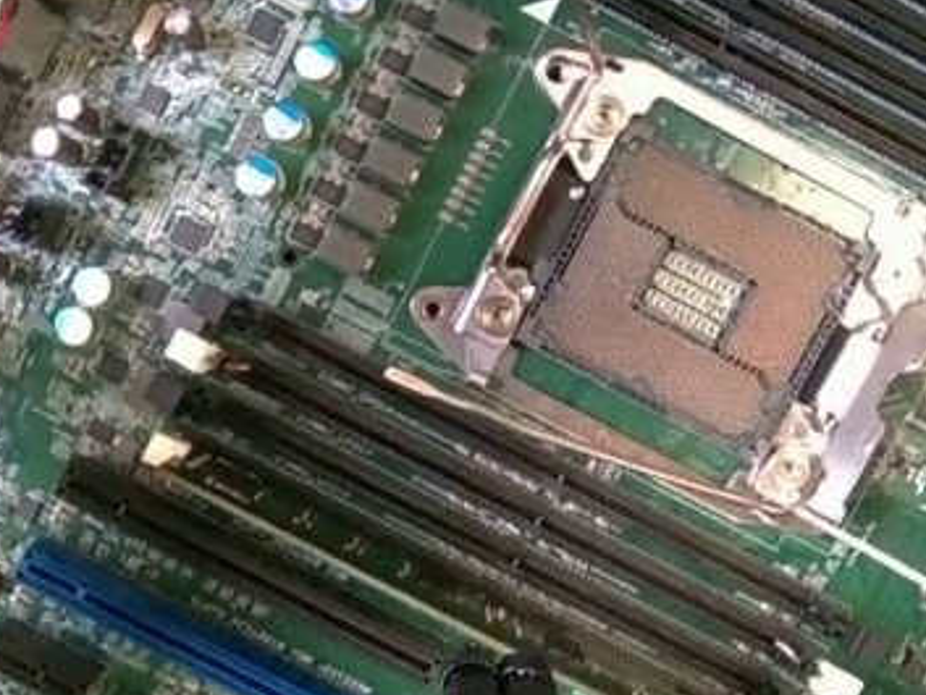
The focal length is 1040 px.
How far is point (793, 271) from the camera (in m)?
0.216
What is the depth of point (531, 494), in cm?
22.2
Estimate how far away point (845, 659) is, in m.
0.213
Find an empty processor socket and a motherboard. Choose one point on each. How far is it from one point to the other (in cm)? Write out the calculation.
Empty processor socket: pixel (699, 289), depth ≈ 21.8 cm
Motherboard: pixel (242, 79), depth ≈ 21.7 cm
Gap across the image ≈ 10.6 cm
Depth gap = 21.8 − 21.7 = 0.1 cm
Straight-line distance = √(gap across the image² + depth gap²) = √(10.6² + 0.1²) = 10.6 cm
